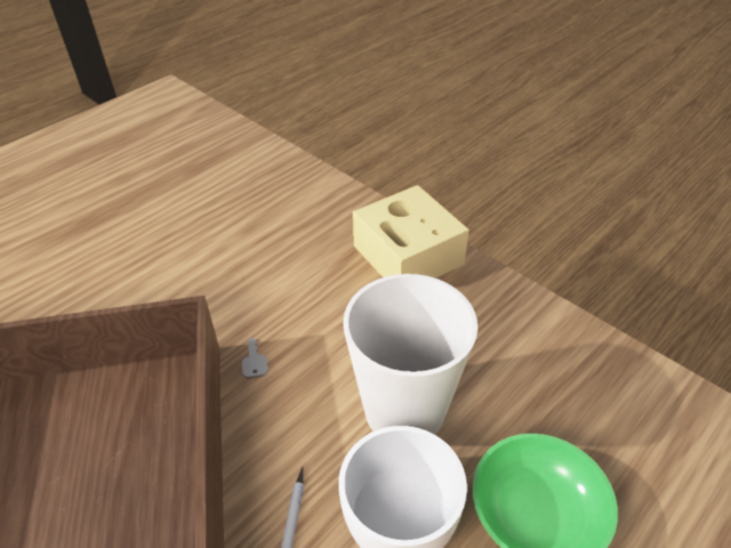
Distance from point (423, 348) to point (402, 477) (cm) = 9.7
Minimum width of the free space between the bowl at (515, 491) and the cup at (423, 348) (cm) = 4.0
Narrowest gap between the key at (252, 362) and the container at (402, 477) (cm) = 12.1
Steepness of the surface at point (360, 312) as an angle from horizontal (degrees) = 83
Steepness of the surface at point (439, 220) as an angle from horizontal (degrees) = 0
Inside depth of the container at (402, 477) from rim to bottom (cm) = 4.6
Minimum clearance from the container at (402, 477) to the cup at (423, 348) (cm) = 0.7
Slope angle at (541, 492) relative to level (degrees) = 0
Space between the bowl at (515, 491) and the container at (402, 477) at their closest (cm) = 0.8
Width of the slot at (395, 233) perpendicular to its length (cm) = 1.5
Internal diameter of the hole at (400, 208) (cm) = 2.5
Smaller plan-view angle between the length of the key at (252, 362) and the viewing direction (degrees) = 10
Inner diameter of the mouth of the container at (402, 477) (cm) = 7.4
